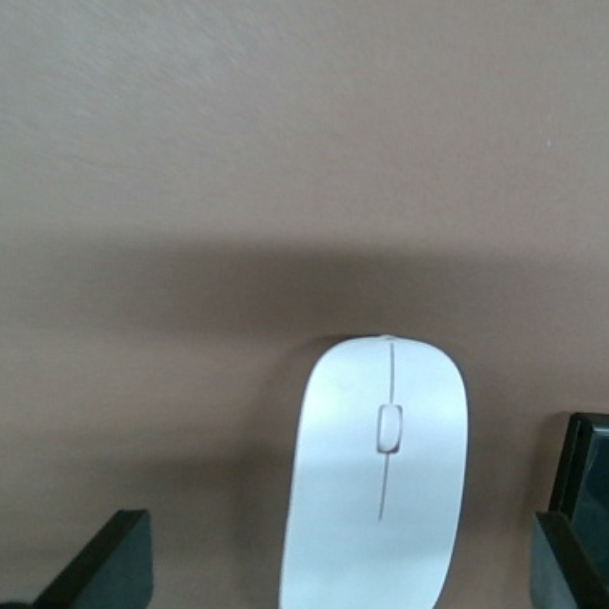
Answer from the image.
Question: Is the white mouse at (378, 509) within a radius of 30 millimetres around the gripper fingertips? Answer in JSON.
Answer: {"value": false}

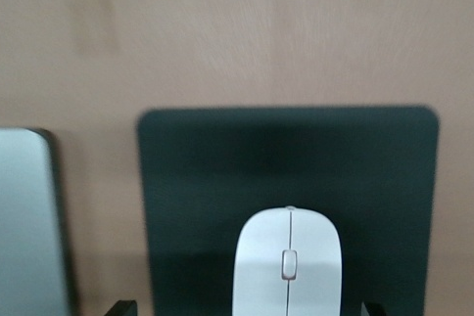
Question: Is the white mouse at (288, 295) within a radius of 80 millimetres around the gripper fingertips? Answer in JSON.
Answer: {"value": true}

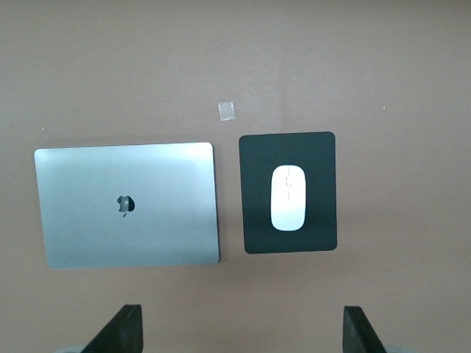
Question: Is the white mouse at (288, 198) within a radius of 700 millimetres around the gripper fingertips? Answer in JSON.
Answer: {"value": true}

